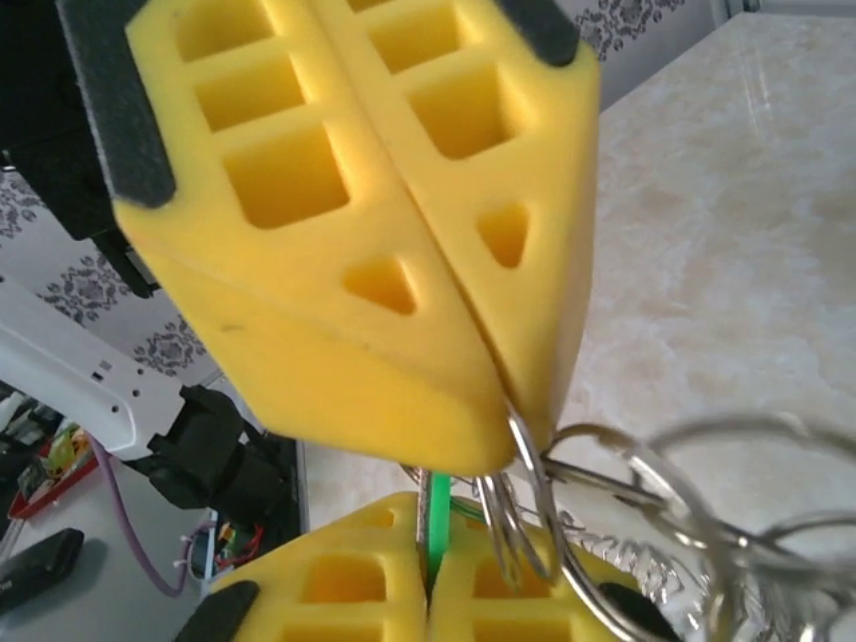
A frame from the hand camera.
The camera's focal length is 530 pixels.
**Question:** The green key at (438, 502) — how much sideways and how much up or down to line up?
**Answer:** 0.0 inches right, then 0.6 inches up

